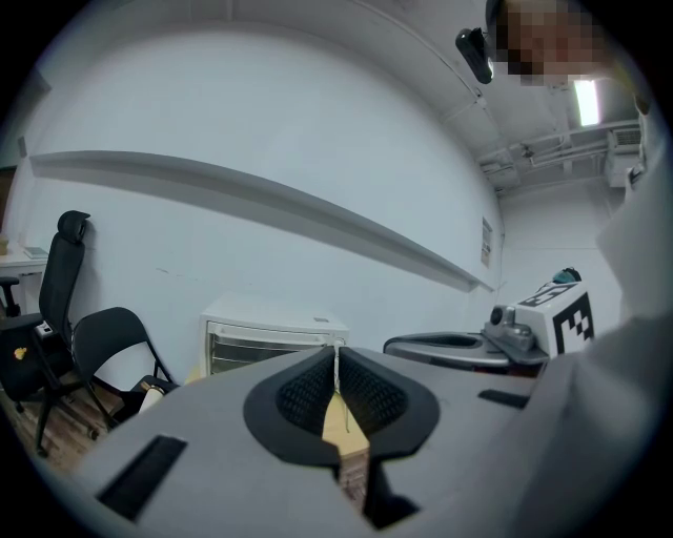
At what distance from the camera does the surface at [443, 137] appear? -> The depth is 117 centimetres.
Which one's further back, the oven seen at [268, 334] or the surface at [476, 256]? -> The surface at [476, 256] is the farther one.
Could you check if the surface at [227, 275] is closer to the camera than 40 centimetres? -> no
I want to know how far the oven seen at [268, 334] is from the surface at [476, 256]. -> Looks like 201 centimetres.
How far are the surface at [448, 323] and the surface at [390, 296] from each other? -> It's about 97 centimetres.
